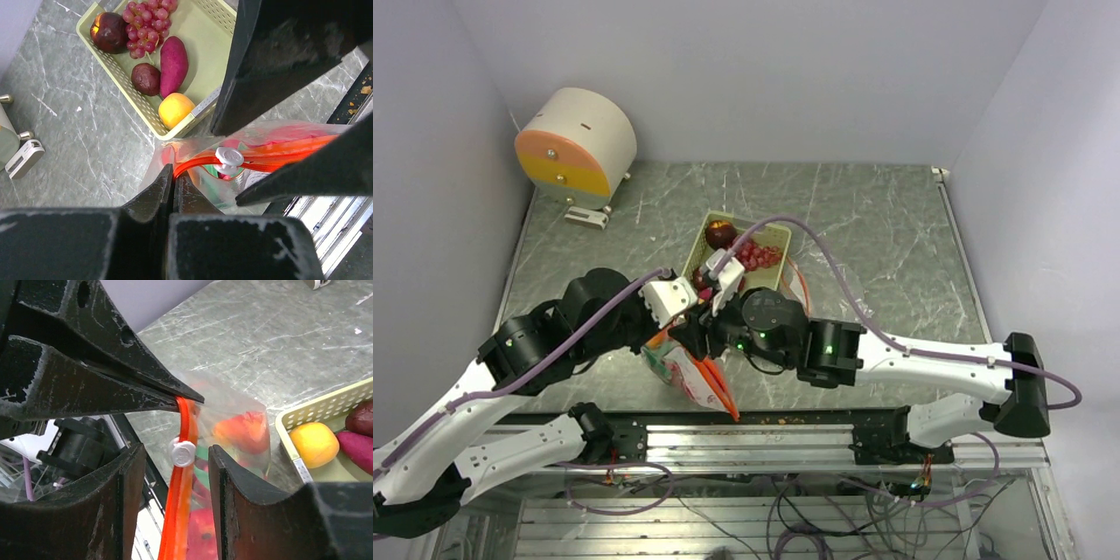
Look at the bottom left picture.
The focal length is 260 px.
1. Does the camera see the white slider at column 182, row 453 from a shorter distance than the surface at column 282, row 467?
Yes
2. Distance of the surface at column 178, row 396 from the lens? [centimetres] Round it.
Around 15 centimetres
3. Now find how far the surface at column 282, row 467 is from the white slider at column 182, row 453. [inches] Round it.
Around 12 inches
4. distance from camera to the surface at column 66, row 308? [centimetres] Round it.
Around 7 centimetres
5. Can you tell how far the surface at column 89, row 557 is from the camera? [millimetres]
Around 71 millimetres
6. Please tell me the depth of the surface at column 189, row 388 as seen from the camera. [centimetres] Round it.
Around 15 centimetres
